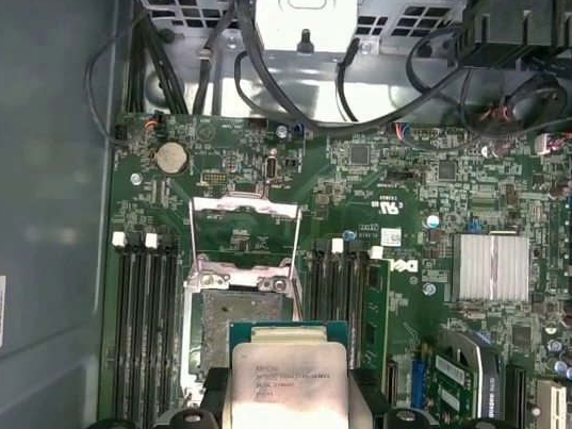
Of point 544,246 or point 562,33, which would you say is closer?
point 562,33

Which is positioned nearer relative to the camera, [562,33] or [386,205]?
[562,33]

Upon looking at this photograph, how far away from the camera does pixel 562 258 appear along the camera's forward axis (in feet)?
0.923

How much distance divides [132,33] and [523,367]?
0.345 metres

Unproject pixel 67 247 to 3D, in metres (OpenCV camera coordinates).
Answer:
(-0.118, 0.018, 0.222)

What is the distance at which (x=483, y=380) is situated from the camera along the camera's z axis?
206 millimetres

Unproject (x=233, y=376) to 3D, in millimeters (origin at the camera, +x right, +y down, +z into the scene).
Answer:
(-19, 60, 155)

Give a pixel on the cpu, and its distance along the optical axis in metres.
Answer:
(289, 392), 0.155 metres

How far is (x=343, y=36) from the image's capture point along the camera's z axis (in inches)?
7.92

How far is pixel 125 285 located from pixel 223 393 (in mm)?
158

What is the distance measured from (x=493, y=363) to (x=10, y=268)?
22.7cm

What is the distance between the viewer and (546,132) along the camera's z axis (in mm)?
287

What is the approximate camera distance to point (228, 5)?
0.852 ft

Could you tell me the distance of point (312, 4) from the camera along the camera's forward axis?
0.201 meters

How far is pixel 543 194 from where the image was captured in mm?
284

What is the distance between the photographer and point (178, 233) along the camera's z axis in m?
0.273

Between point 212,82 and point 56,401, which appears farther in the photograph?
point 212,82

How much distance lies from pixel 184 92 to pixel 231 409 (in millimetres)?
219
